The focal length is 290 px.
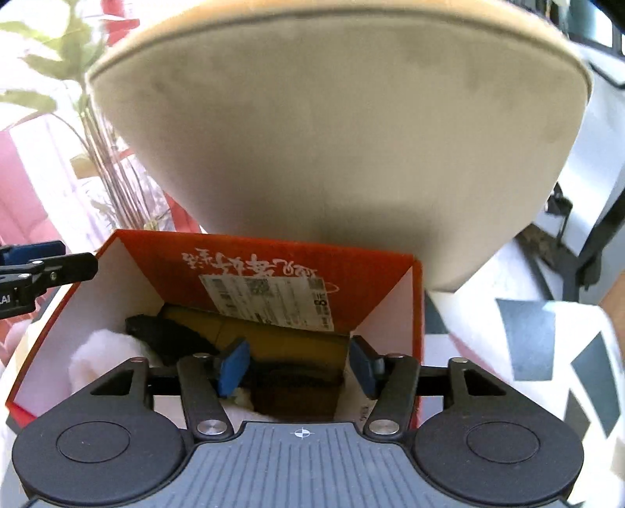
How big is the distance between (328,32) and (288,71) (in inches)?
1.32

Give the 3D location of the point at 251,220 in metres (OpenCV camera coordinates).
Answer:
(-0.047, -0.051, 0.280)

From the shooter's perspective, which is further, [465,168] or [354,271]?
[354,271]

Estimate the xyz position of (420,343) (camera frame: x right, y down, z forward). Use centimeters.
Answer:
(7.2, 4.2, 16.0)

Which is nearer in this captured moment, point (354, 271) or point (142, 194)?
point (354, 271)

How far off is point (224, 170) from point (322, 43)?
0.446ft

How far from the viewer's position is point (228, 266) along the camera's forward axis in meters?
0.263

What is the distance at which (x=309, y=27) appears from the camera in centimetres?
10.3

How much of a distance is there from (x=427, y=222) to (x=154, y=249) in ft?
0.874

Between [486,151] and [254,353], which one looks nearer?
[486,151]

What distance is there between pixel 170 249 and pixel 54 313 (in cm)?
13.9

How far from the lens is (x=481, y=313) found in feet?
1.016

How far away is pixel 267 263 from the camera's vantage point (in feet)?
0.809

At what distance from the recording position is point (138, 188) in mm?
600

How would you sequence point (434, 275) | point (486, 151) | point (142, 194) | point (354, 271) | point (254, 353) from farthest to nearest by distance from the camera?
point (142, 194) → point (434, 275) → point (254, 353) → point (354, 271) → point (486, 151)

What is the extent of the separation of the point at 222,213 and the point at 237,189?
0.050m

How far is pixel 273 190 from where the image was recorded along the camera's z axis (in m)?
0.232

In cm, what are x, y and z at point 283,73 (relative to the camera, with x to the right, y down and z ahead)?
(-0.9, -10.9, 13.2)

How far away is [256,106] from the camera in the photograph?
0.158 meters

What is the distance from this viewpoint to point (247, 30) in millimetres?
108

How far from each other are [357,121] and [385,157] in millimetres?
36

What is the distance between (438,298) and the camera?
336mm

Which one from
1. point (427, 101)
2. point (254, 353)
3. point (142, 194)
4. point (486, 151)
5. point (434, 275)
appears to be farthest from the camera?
point (142, 194)
